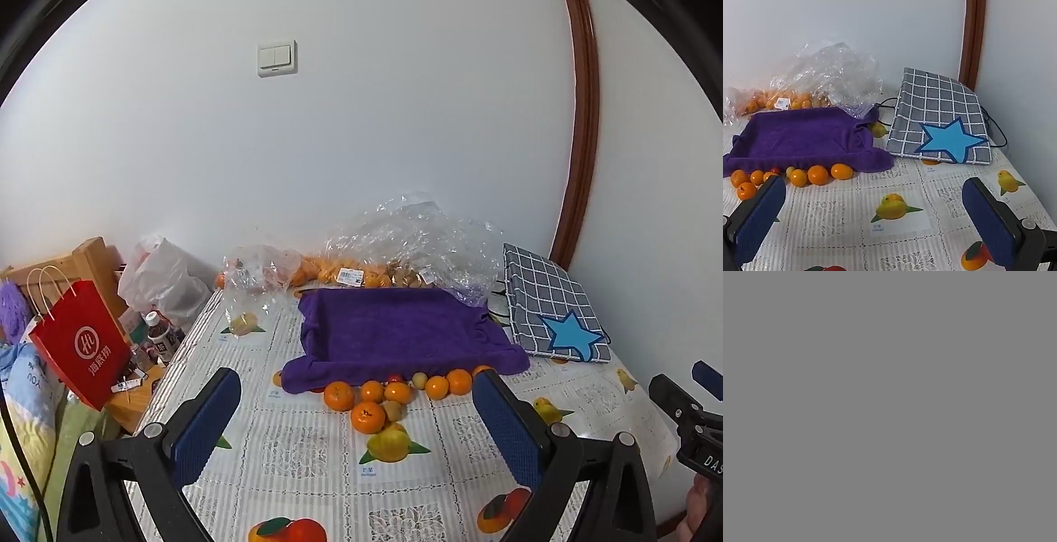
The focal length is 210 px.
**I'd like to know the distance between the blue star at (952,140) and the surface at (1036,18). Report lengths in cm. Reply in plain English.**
37.5 cm

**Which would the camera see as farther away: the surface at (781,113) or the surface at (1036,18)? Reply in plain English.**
The farther one is the surface at (781,113).

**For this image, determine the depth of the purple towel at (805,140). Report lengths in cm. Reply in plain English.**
Around 48.3 cm.

